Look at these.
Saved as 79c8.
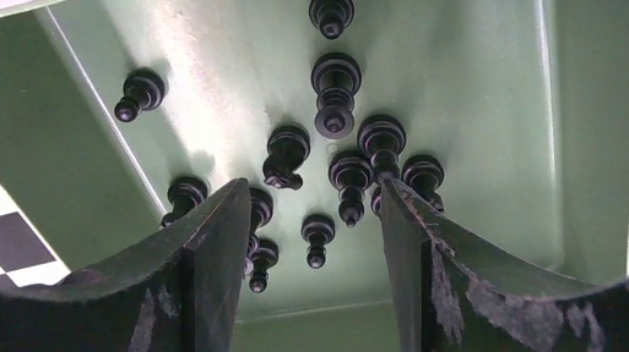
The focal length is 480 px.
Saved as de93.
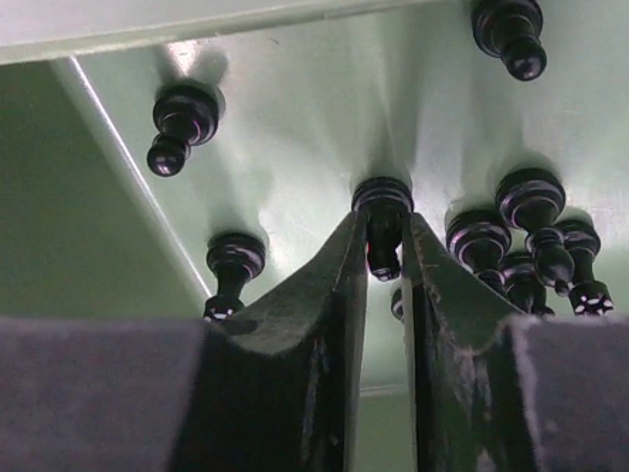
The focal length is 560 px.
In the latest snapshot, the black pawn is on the left.
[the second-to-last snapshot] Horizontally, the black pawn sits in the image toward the left.
